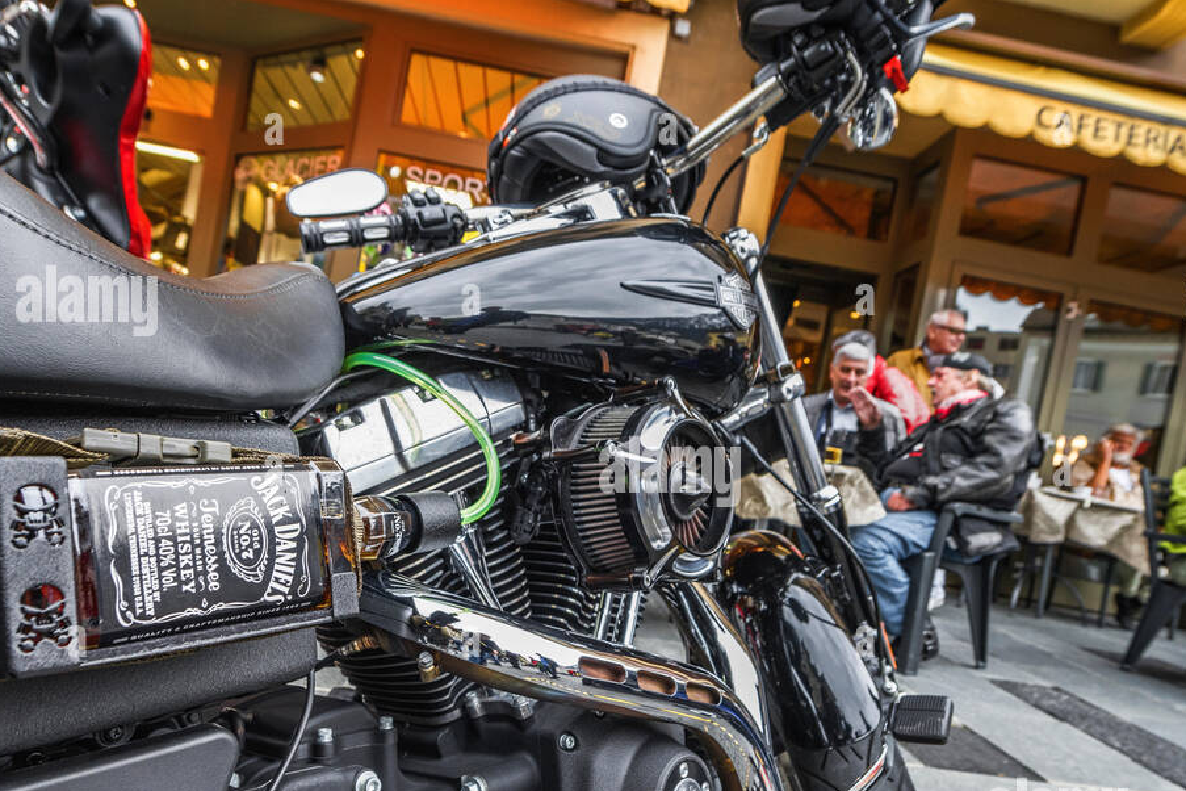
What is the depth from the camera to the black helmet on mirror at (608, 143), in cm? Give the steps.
Opposite edges: (488, 156), (703, 167)
Physical span parallel to the image plane ≈ 35.9 cm
Span in pixels = √((703 − 488)² + (167 − 156)²) = 215 px
Focal length ≈ 920 px
Depth = focal length × physical span / span in pixels = 920 × 35.9 / 215 = 153.6 cm
